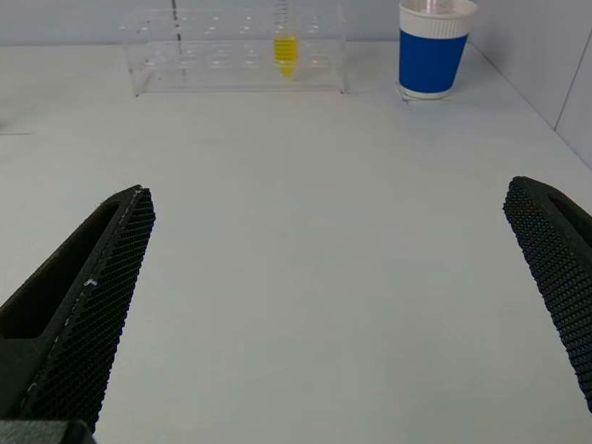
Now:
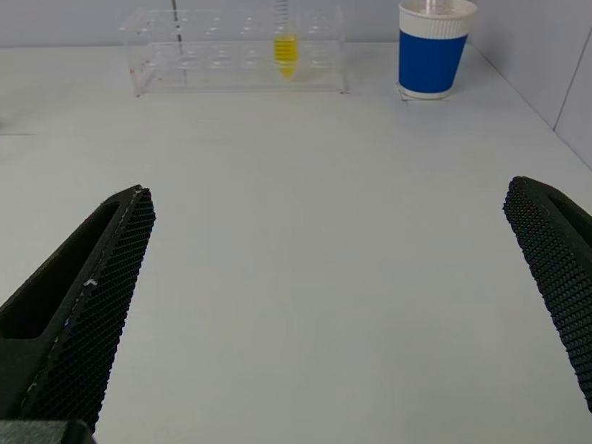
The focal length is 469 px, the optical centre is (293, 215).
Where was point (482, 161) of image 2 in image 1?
[482, 161]
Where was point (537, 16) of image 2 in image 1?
[538, 15]
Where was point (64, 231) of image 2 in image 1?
[63, 231]
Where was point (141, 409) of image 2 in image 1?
[141, 411]
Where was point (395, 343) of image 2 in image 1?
[395, 344]
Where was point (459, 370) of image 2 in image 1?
[460, 371]
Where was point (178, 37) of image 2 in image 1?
[177, 36]
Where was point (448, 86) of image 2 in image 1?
[448, 86]
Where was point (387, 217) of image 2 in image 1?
[388, 217]
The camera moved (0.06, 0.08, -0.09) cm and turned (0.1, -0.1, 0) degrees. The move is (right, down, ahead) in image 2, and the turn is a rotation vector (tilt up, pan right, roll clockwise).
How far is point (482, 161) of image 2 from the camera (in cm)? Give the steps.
Match in image 1: (482, 161)
Lens distortion: small
Corrected for the turn = (482, 161) rotated by (-0.1, 0.1, 0) degrees = (483, 162)
Disparity in x = 483 - 482 = 1 px, too small to triangulate
Depth by eye ≈ 40.4 cm
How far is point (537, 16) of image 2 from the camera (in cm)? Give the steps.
Match in image 1: (538, 15)
Lens distortion: small
Corrected for the turn = (538, 15) rotated by (-0.1, 0.1, 0) degrees = (539, 16)
Disparity in x = 539 - 537 = 2 px, too small to triangulate
Depth by eye ≈ 47.3 cm
